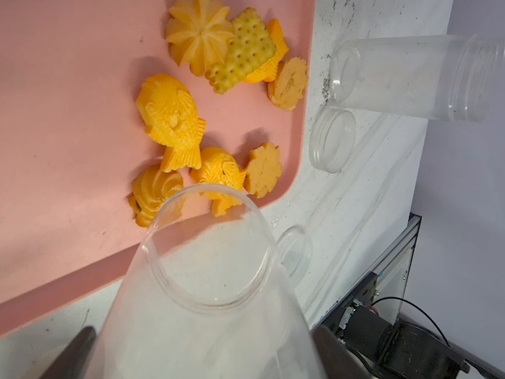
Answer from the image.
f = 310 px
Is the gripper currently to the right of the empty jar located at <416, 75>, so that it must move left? No
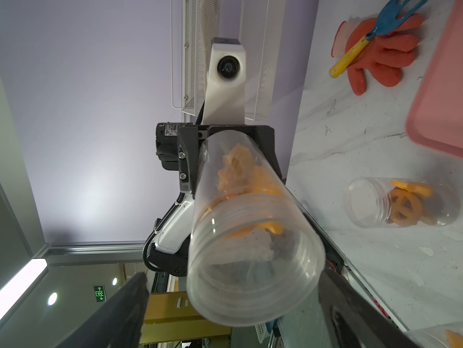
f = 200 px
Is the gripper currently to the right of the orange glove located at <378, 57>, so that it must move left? No
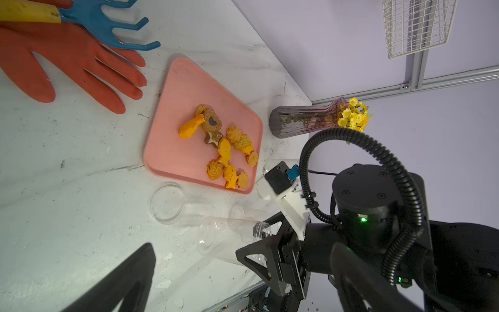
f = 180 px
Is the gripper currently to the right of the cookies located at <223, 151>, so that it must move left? Yes
